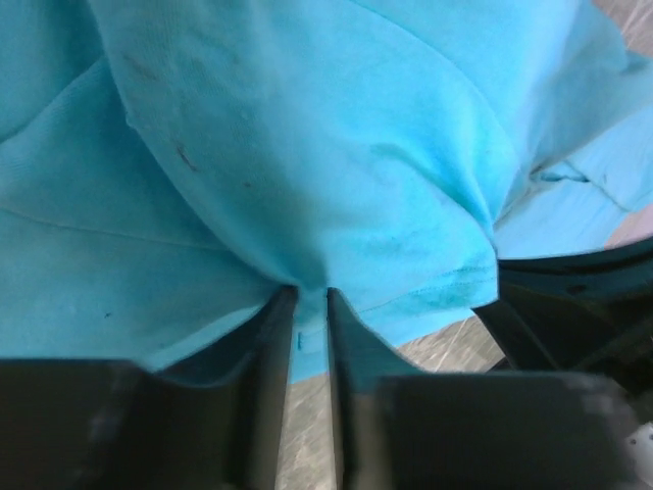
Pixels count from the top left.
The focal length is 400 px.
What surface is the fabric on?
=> A light brownish-grey, streaky surface
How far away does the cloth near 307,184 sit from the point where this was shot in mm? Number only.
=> 120
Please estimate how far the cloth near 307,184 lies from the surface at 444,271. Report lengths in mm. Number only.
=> 87
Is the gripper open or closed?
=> Slightly open
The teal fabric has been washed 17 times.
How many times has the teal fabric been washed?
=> 17 times
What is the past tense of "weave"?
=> Wove
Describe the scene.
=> A rumpled teal piece of fabric with visible seams and a few dark marks fills most of the view. Dark gripper fingers reach in from the bottom edge, and another black object touches the fabric at the right.
